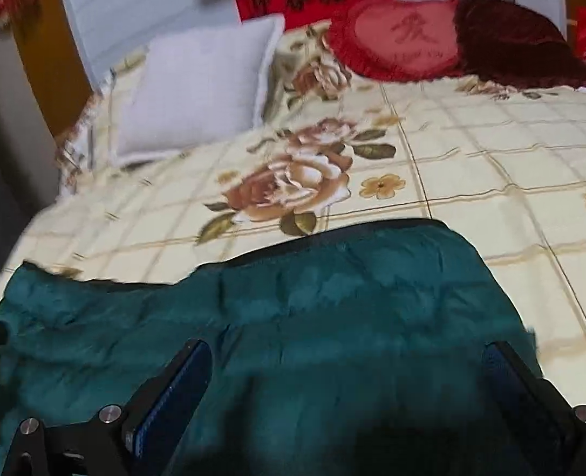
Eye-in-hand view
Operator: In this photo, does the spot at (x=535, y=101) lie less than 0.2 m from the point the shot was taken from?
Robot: no
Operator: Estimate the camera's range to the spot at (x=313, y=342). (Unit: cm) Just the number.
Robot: 15.0
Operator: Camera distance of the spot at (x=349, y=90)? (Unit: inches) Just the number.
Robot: 32.7
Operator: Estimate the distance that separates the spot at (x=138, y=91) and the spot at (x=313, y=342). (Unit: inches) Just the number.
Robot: 33.0
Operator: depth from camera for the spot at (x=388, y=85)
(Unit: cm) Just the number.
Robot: 78.5
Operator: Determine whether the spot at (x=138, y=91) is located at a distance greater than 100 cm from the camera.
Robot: no
